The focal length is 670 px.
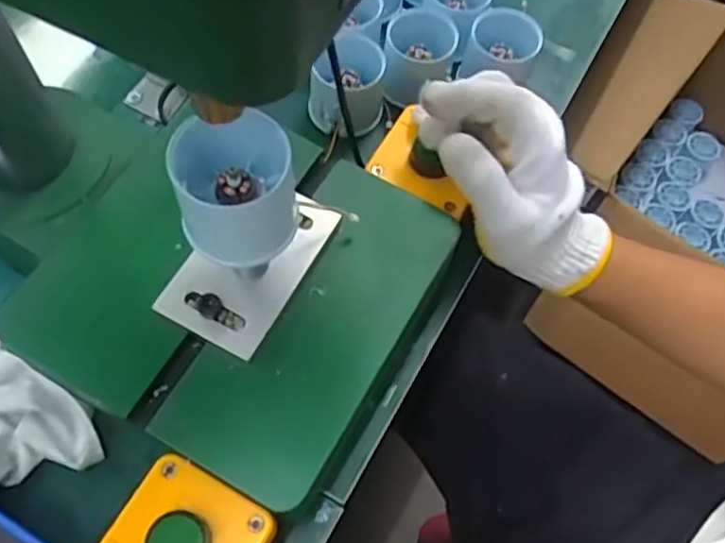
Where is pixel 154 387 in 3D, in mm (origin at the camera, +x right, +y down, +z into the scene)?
(-110, 62, 354)

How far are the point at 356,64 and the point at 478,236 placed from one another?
0.528 feet

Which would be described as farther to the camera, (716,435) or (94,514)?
(716,435)

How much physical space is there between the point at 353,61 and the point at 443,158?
5.42 inches

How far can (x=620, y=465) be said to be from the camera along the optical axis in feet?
1.761

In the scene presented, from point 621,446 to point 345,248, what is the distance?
1.073ft

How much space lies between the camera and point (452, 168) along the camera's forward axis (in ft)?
1.249

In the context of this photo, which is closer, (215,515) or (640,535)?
(215,515)

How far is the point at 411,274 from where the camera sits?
0.377 meters

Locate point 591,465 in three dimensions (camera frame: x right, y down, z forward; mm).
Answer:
(183, 155, 532)

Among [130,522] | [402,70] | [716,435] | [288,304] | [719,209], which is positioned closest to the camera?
[130,522]

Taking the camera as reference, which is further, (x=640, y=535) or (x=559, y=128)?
(x=640, y=535)

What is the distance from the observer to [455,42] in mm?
482

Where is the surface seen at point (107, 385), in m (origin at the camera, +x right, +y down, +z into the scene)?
(-0.132, 0.059, 0.344)

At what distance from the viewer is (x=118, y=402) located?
34.3cm

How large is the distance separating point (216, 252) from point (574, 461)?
366 mm

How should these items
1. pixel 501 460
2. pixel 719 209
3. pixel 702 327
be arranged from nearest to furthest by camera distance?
pixel 702 327
pixel 501 460
pixel 719 209

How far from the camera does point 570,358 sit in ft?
2.944

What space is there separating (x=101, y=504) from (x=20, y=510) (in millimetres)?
44

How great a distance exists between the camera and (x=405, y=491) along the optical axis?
4.132ft

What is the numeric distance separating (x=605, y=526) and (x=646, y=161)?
806 mm

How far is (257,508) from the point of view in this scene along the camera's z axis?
323 millimetres

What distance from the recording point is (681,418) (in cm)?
83.4
